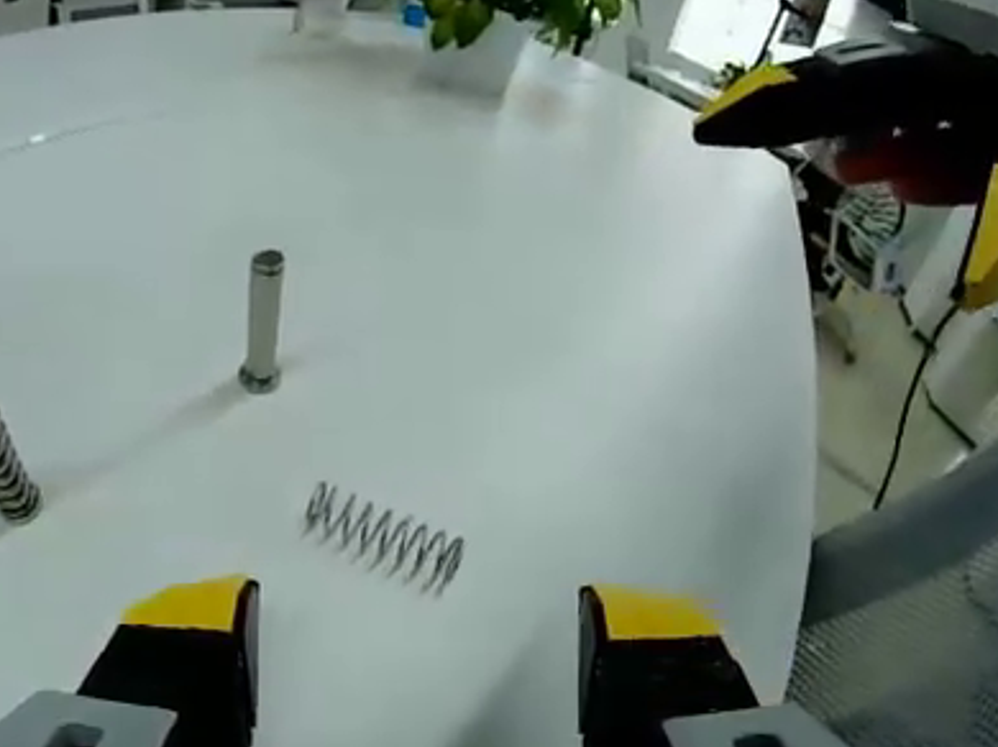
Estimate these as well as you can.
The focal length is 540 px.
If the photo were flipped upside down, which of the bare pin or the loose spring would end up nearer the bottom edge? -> The bare pin
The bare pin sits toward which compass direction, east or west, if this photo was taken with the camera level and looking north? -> West
